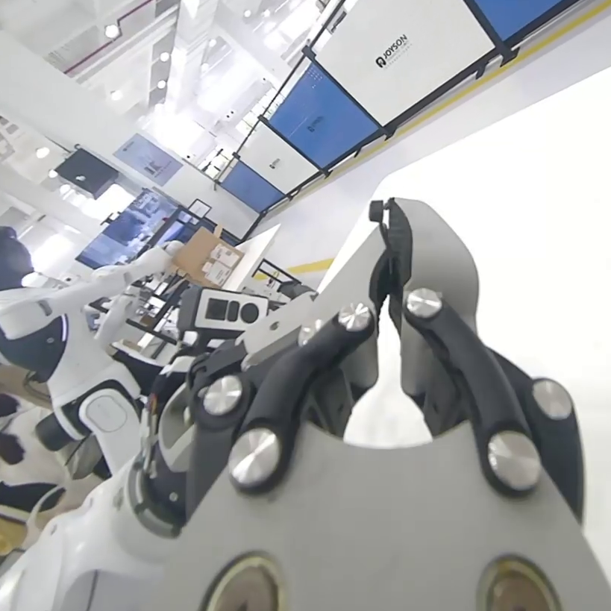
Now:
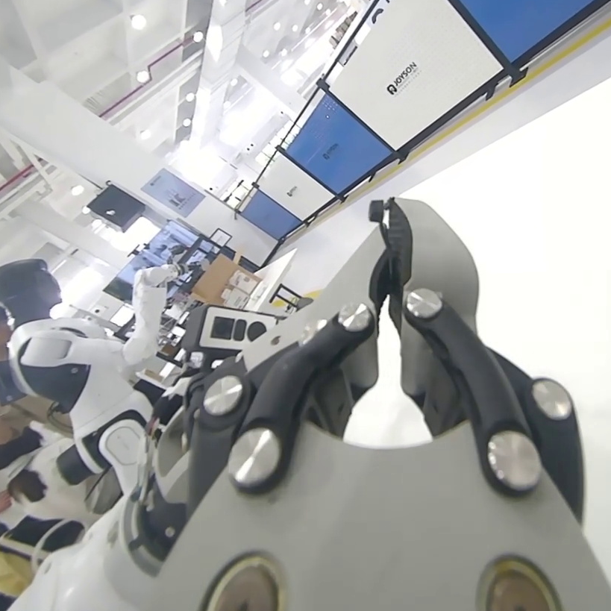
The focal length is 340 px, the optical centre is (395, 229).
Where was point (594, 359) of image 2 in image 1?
[564, 345]
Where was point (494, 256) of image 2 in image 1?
[478, 244]
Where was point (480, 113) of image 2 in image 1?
[469, 92]
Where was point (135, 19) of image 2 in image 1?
out of view
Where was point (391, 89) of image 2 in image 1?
[380, 62]
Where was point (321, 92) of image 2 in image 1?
[306, 61]
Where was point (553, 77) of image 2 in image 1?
[543, 60]
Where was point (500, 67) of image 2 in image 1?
[491, 45]
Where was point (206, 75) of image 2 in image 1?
[182, 34]
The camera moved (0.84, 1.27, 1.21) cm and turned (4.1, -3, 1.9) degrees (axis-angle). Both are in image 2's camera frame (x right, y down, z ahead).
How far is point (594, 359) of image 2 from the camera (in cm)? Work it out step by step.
In image 1: (564, 345)
Lens distortion: small
Without the rotation = (564, 345) rotated by (-4.1, 3, -1.9) degrees = (596, 370)
Disparity in y = 370 - 359 = 11 px
Pixels from centre = 370 - 229 = 141 px
Depth = (focal length * move down - pixels from centre * move ahead) / disparity = (340 * 1.27 - 141 * 1.21) / 11 = (431.8 - 170.61) / 11 = 261.19 / 11 = 23.7 cm
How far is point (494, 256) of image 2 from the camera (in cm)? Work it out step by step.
In image 1: (478, 244)
Lens distortion: small
Without the rotation = (478, 244) rotated by (-4.1, 3, -1.9) degrees = (499, 266)
Disparity in y = 266 - 256 = 10 px
Pixels from centre = 266 - 229 = 37 px
Depth = (focal length * move down - pixels from centre * move ahead) / disparity = (340 * 1.27 - 37 * 1.21) / 10 = (431.8 - 44.77) / 10 = 387.03 / 10 = 38.7 cm
